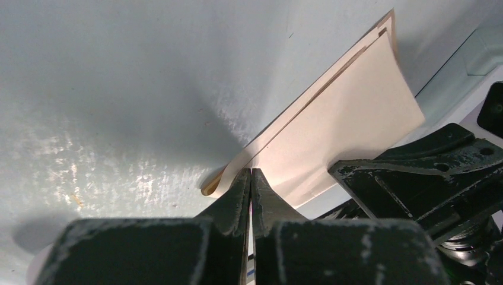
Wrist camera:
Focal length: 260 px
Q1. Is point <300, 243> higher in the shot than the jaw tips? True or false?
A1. false

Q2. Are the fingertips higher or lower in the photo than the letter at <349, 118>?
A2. lower

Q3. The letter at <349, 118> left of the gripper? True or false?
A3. false

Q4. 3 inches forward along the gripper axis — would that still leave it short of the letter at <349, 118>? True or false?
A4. false

